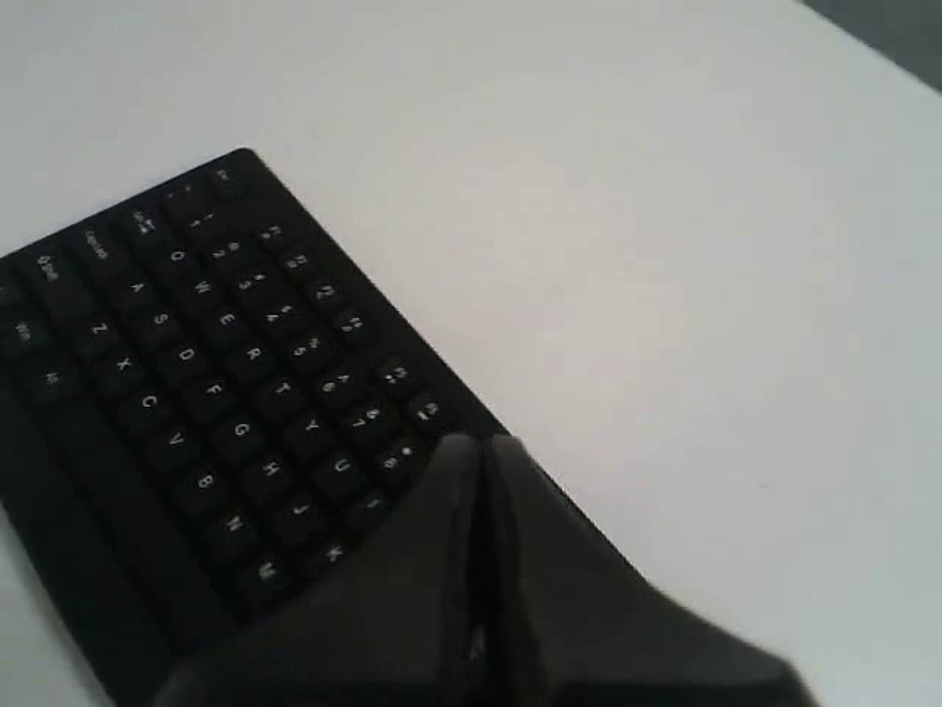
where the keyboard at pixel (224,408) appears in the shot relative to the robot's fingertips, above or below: above
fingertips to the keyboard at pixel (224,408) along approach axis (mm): 131
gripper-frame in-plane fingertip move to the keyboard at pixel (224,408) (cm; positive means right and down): -8.7, 4.5
